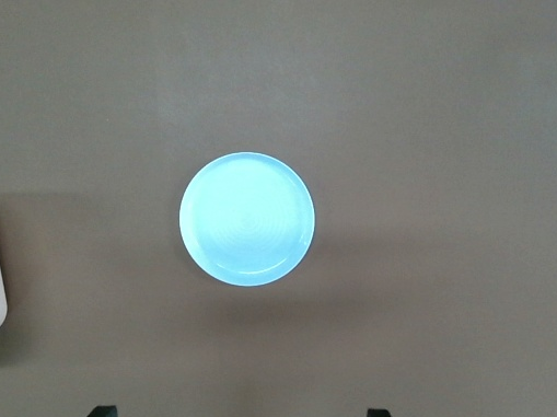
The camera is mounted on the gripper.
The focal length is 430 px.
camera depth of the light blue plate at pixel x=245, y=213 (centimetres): 59.1
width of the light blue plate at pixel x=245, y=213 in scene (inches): 7.3
